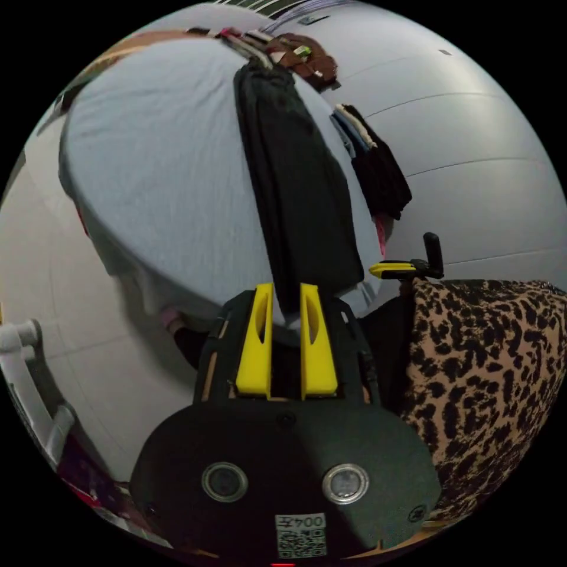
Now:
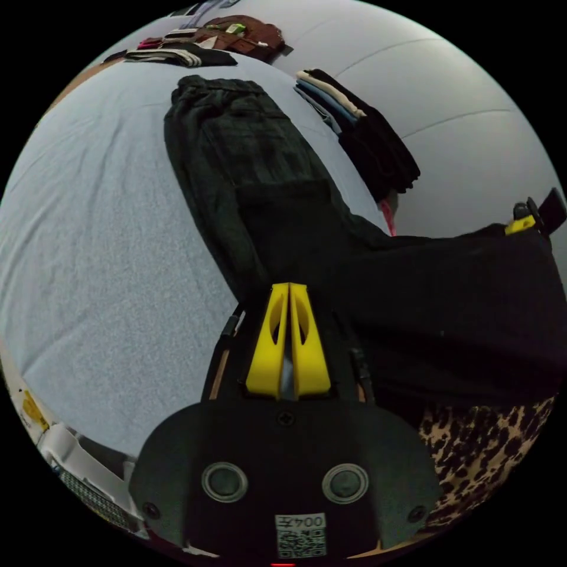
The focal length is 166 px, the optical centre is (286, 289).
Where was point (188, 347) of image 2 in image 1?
[237, 191]
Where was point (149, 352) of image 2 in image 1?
[214, 177]
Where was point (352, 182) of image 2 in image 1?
[354, 191]
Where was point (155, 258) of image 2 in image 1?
[238, 148]
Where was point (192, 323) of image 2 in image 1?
[245, 183]
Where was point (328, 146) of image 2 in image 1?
[343, 162]
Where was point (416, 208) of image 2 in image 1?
[406, 234]
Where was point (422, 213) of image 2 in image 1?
[411, 239]
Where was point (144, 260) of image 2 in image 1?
[232, 146]
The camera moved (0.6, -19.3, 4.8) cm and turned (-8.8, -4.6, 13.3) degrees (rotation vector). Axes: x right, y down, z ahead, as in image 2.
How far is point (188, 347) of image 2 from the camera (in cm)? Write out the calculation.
Same point in image 1: (237, 191)
Lens distortion: too large to triangulate
Depth by eye ≈ 12.8 cm
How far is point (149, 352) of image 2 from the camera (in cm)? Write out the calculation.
Same point in image 1: (214, 177)
Lens distortion: too large to triangulate
Depth by eye ≈ 10.6 cm
